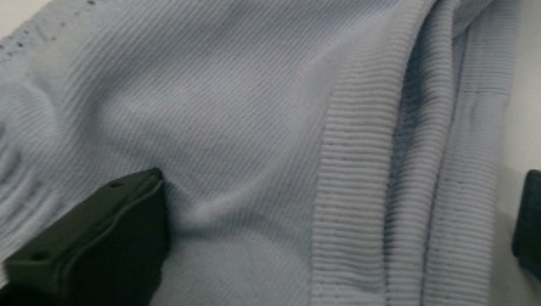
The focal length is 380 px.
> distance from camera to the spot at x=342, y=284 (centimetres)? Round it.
About 7 centimetres
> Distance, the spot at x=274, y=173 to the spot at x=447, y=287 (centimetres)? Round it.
About 4 centimetres
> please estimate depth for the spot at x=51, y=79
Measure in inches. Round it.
About 4 inches
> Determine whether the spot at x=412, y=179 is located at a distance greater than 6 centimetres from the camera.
Yes
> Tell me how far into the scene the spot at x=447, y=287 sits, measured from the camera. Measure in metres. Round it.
About 0.07 metres
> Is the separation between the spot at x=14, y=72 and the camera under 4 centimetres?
No
